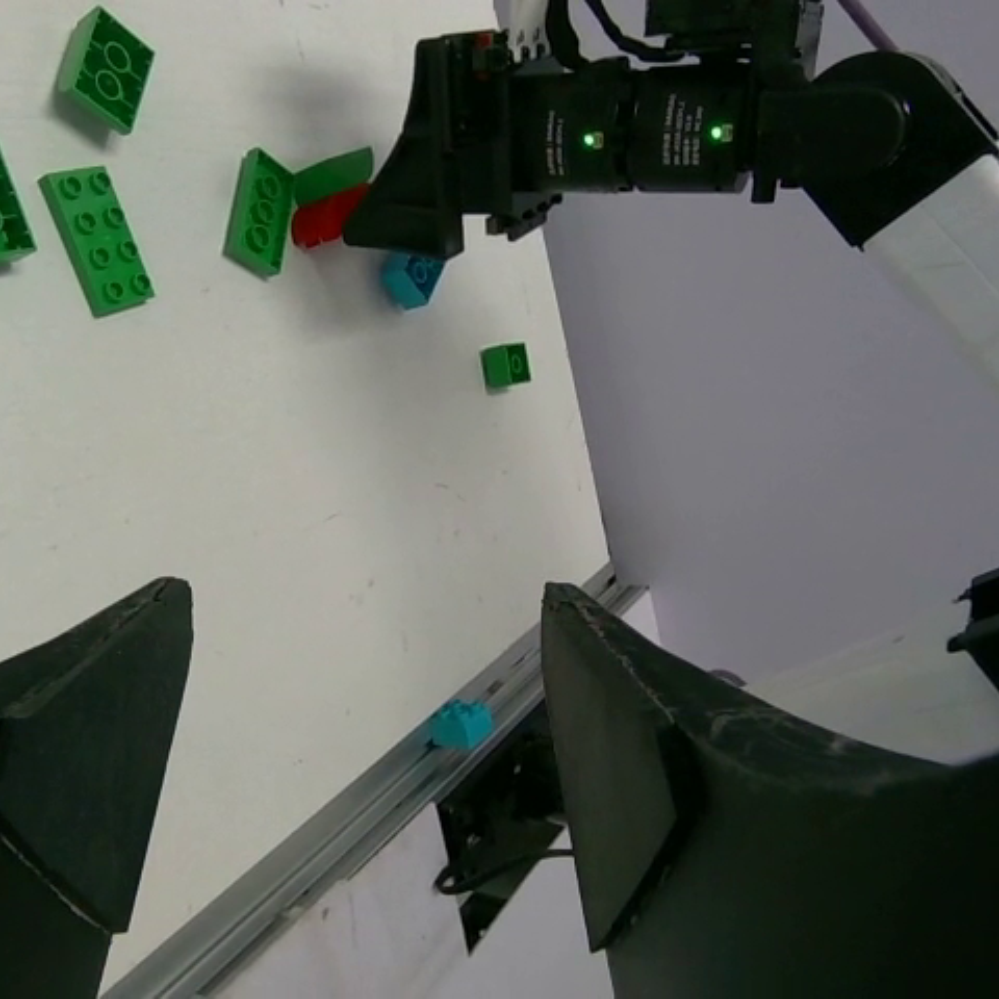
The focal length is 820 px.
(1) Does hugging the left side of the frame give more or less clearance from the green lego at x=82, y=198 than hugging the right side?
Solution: less
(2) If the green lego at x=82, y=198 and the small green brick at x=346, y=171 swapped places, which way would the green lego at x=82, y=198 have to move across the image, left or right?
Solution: right
